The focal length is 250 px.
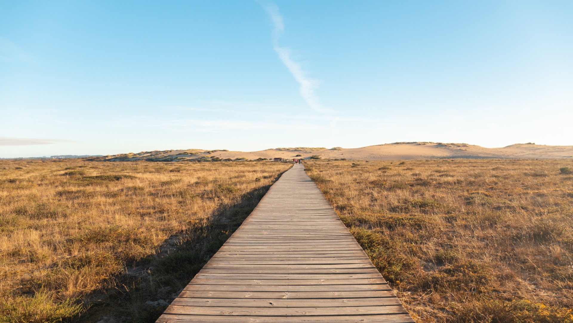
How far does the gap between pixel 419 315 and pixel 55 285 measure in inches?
252

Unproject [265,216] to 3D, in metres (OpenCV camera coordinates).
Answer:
(-0.64, 1.71, 7.62)

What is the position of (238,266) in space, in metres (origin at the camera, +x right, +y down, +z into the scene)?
(-0.80, 1.74, 4.12)

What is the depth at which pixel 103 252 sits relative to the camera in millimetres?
5941

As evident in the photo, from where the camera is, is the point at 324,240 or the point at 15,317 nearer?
the point at 15,317

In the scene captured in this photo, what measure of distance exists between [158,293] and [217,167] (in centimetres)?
3409

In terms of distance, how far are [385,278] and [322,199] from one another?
18.5 feet

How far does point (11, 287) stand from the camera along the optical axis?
4562mm

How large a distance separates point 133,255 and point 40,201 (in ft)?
32.0

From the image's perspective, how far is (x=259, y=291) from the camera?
3.33m

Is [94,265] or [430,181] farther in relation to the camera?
[430,181]

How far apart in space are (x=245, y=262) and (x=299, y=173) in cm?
1944

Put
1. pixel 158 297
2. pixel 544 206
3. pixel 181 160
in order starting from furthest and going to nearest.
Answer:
pixel 181 160 > pixel 544 206 > pixel 158 297

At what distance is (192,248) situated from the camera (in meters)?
6.59

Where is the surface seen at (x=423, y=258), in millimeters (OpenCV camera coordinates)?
(3219, 2275, 5781)

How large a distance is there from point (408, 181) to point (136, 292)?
57.2ft

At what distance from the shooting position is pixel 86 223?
8.66 metres

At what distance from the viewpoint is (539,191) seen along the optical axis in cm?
1186

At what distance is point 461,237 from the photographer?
6855 millimetres

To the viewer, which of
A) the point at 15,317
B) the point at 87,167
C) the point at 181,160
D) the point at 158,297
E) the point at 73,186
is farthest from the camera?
the point at 181,160

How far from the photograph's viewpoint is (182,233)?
7.77m

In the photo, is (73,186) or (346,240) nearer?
(346,240)

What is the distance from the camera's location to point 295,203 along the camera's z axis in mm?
9688
